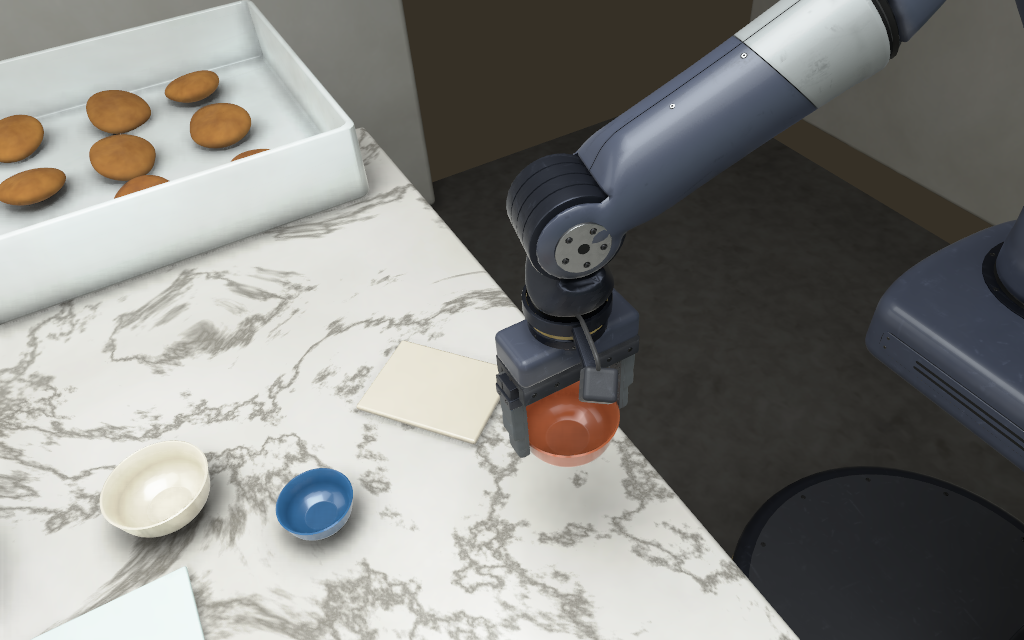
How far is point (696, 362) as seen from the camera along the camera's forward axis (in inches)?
76.50

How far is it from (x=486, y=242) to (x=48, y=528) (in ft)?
5.512

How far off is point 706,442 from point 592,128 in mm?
1479

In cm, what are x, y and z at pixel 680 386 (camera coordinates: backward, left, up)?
(-188.9, -42.8, -16.9)

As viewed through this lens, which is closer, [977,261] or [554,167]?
[554,167]

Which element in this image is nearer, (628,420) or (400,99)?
(628,420)

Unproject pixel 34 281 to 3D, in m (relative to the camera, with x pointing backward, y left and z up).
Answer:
(-1.039, 0.668, 0.054)

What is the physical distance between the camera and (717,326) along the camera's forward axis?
6.666 feet

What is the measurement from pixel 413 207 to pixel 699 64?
2.528ft

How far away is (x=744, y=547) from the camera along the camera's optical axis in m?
1.294

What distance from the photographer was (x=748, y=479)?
1.681 meters

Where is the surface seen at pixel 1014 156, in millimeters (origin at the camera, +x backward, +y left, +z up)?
(-2106, -1424, 463)

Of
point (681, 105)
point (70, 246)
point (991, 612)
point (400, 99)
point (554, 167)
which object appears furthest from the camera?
point (400, 99)

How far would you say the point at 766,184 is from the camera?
2490mm

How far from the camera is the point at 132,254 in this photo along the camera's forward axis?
1086 mm

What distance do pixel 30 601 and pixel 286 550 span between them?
25.6cm

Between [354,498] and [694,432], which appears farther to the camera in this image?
[694,432]

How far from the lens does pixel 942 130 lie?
227.1cm

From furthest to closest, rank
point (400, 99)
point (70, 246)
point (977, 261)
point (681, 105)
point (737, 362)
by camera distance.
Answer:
point (400, 99) → point (737, 362) → point (70, 246) → point (977, 261) → point (681, 105)

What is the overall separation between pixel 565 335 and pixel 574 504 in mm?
300

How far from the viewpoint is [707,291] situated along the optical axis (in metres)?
2.134

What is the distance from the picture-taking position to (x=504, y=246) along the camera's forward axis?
92.27 inches

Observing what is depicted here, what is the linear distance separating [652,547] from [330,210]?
0.752 m
